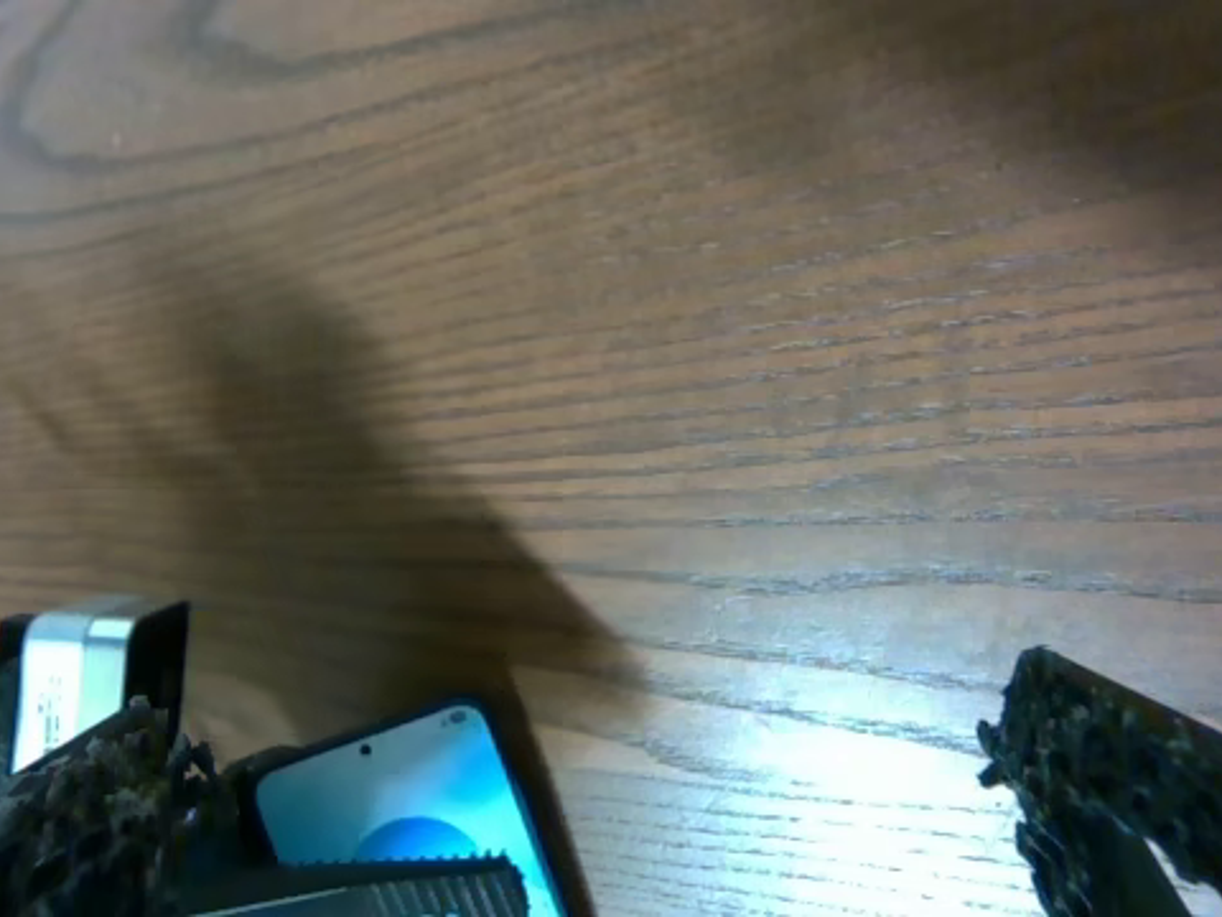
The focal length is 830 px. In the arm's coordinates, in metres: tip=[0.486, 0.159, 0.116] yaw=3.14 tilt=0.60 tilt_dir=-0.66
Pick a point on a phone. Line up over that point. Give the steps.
Phone: at (395, 793)
Where the gripper would land: (796, 564)
Error right in the image ~ -0.110 m
Error up in the image ~ -0.076 m
Image right, in the arm's axes = (cos(yaw), sin(yaw)) = (cos(3.14), sin(3.14)) = (-1.000, 0.002)
Image up, in the arm's axes = (-sin(yaw), cos(yaw)) = (-0.002, -1.000)
Move = error right * image right + error up * image up = -0.110 * (-1.000, 0.002) + (-0.076) * (-0.002, -1.000) = (0.110, 0.076) m
Goal = tip + move = (0.486, 0.159) + (0.110, 0.076) = (0.596, 0.235) m
Distance to move = sqrt(0.110**2 + 0.076**2) = 0.134 m
Lined up to begin with (within 0.02 m)? 0.134 >= 0.02, so no
